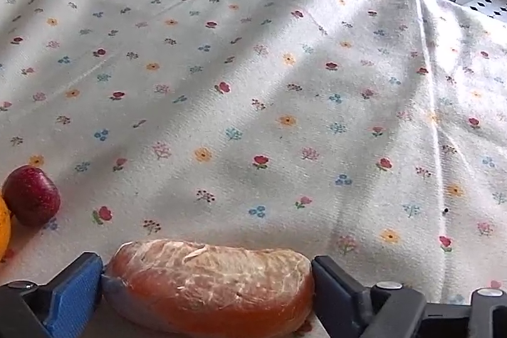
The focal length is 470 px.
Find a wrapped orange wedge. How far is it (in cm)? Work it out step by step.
Position in the image: (212, 289)
Edges: (103, 284), (312, 302)
Size in the image = √((312 − 103)² + (302 − 284)²) = 210 px
Actual size ≈ 5.9 cm
Distance from the camera = focal length × actual size / size in the image = 470 × 5.9 / 210 = 13.2 cm
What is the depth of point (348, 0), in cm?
31.8
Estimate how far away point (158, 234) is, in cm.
18.2
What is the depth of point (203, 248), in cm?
13.5
